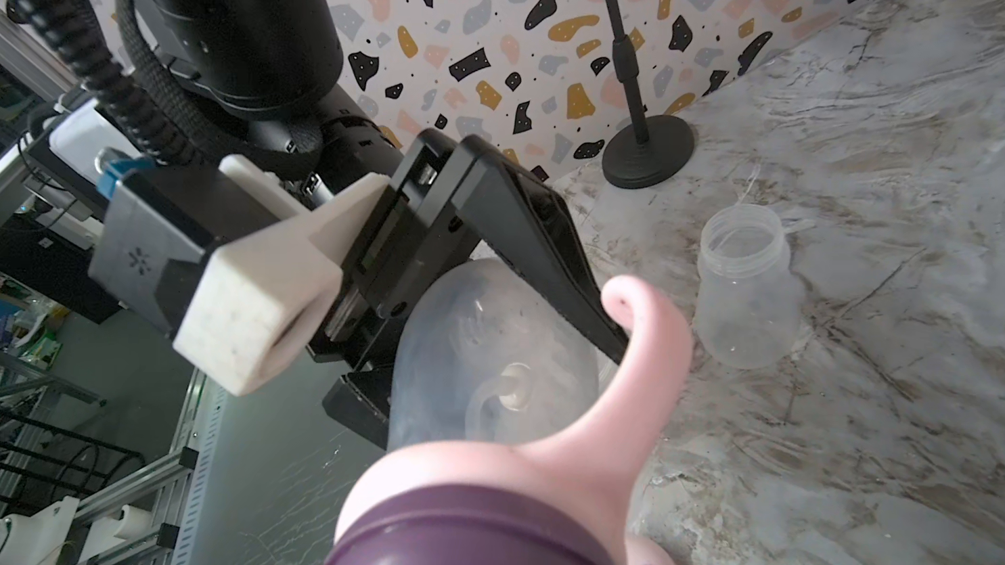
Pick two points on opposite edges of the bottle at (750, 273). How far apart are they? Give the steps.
Real span ~ 13.4 cm
Endpoints: (743, 368), (756, 205)
Apparent span = sqrt((756 - 743)**2 + (368 - 205)**2) = 164 px
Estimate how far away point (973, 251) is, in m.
0.375
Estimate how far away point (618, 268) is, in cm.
53.8
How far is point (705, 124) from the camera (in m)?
0.588
